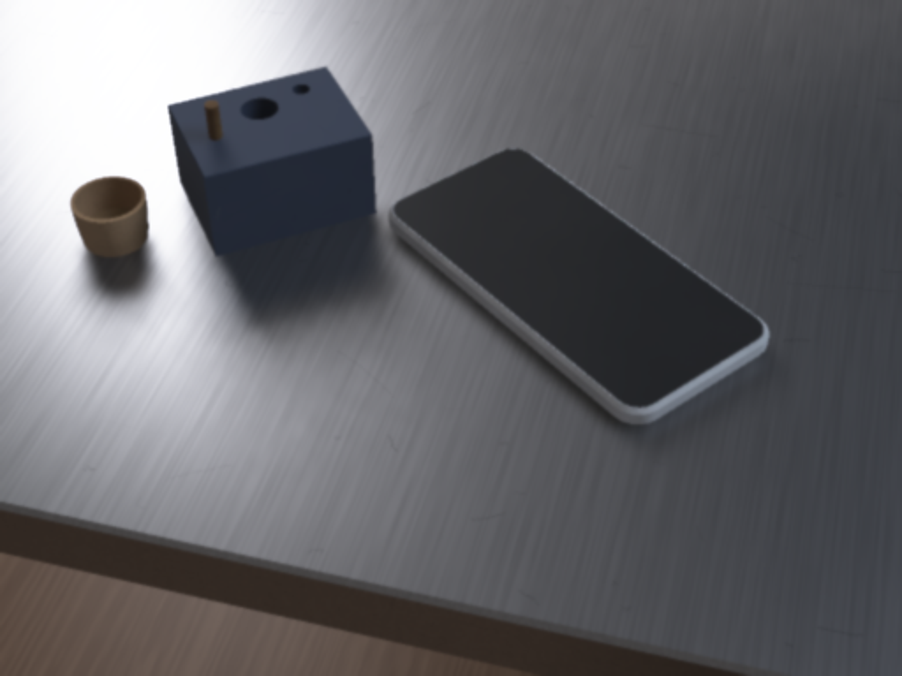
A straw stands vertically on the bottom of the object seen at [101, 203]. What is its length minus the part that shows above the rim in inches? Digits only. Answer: 0.6
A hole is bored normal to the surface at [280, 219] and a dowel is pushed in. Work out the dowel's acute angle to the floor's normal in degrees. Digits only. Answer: 90
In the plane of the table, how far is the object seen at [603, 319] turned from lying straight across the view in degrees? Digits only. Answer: 52
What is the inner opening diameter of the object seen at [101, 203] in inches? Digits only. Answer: 1.1
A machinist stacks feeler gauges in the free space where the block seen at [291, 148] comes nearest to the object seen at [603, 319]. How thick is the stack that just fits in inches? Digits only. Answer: 0.3
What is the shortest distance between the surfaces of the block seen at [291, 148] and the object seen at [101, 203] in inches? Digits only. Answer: 0.7
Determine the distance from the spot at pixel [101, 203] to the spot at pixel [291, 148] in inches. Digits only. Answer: 3.5
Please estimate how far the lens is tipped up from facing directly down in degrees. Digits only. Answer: 46
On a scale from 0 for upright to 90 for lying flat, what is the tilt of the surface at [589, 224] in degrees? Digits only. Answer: 90
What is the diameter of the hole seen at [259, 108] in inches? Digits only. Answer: 0.6
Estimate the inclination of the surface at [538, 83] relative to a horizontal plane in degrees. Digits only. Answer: 0
